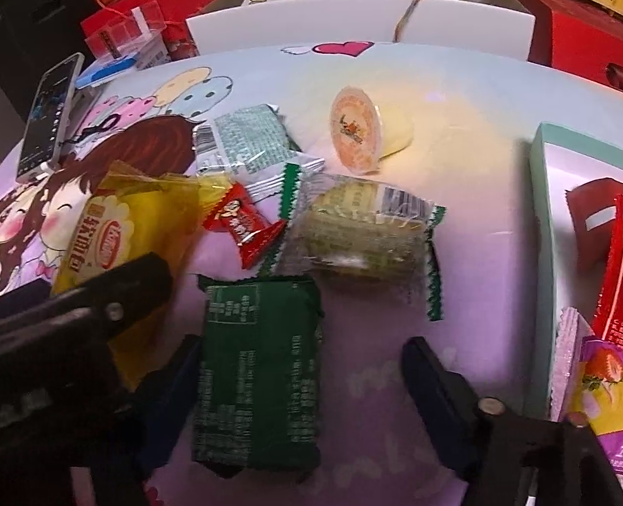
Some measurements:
So how far away from us is the spot at pixel (507, 424) in this picture? Round it.
6 cm

Range to the spot at pixel (495, 175)? Round it.
16 cm

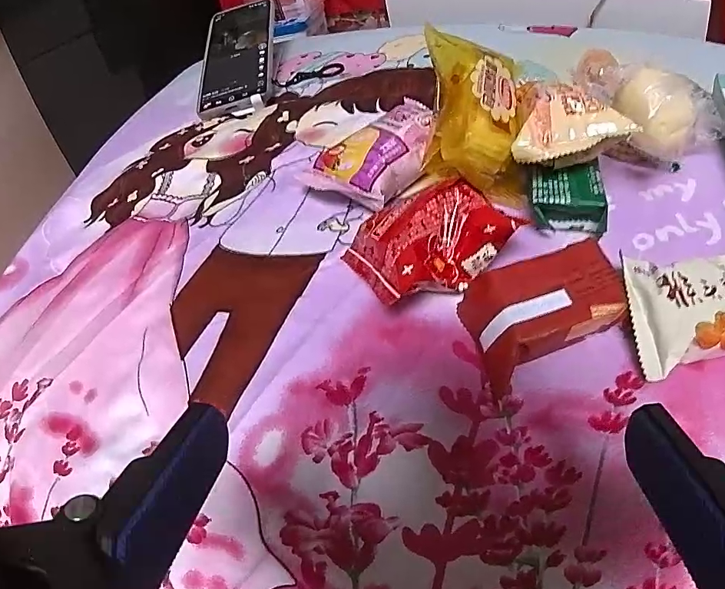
So how far away from us is the spot at pixel (358, 335) in this picture? Round it.
23 cm

Range to the spot at pixel (72, 291)? Round it.
30 cm

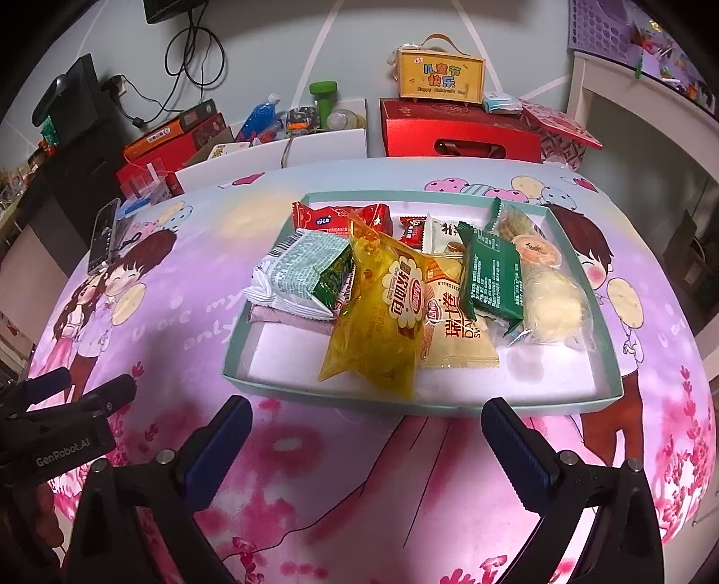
So how far away from us is the spot at pixel (235, 386) in this picture? Round it.
18 cm

Range to the spot at pixel (576, 395)? Round it.
16 cm

